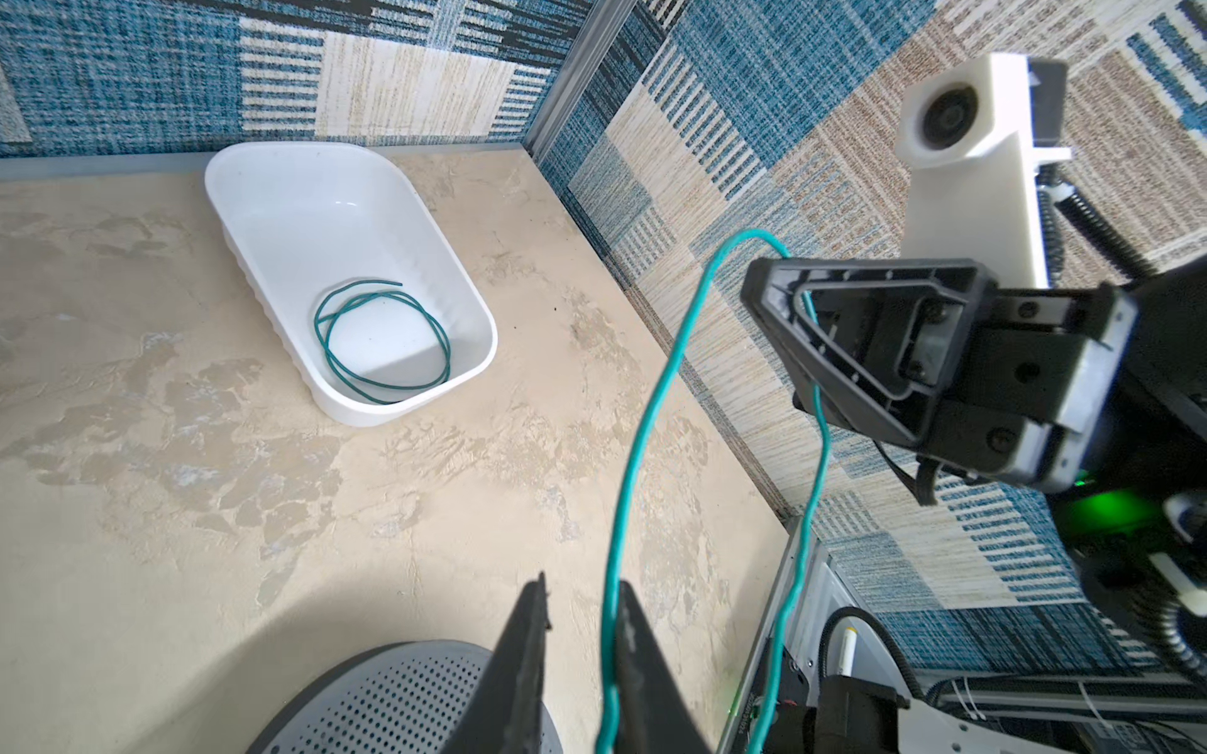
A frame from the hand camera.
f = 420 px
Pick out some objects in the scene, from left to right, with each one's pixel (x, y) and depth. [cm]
white plastic tray: [302, 222]; 40.8 cm
gray perforated round speaker: [410, 698]; 25.0 cm

